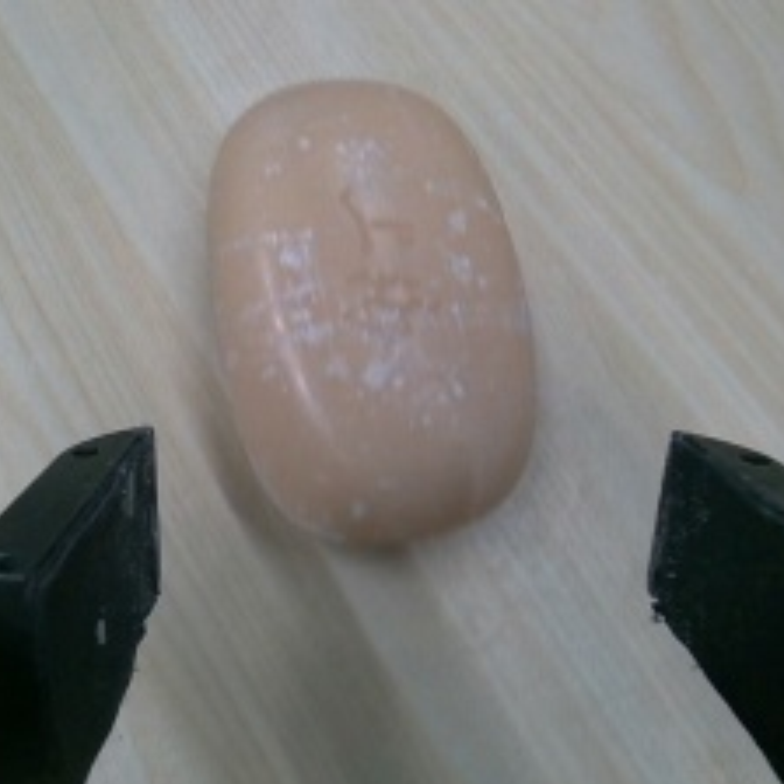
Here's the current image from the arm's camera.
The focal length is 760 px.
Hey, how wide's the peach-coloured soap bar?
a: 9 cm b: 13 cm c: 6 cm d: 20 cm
c

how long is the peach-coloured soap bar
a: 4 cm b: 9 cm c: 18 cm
b

